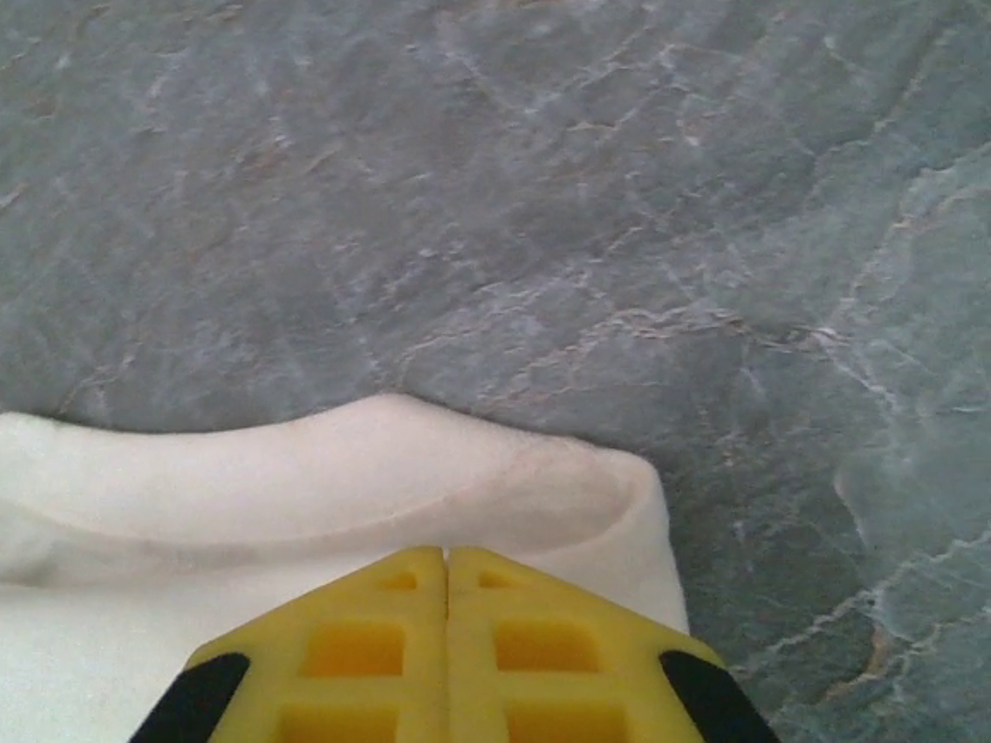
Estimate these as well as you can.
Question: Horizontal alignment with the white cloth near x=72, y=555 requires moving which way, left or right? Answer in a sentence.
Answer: Relative to my fingers, the white cloth is on my left.

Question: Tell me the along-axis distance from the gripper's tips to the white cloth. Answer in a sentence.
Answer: In the pointing direction, the distance still to close between the jaws and the white cloth is 56mm.

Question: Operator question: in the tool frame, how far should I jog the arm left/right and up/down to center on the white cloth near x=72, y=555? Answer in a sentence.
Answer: The alignment correction needed for the white cloth near x=72, y=555 in gripper coordinates is 95mm left and 52mm down.

